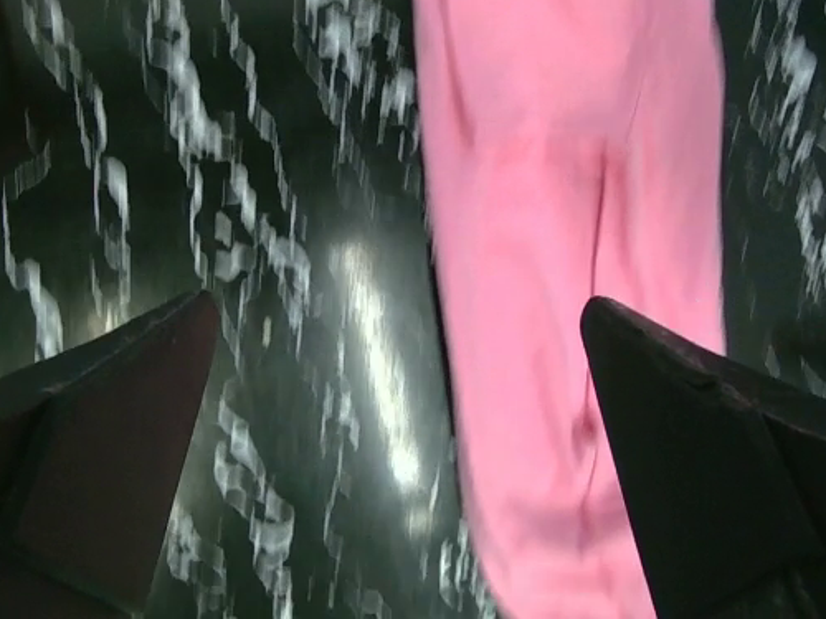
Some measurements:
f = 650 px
so is the pink cloth at 567,42 left of the tool tip or what
A) No
B) Yes
A
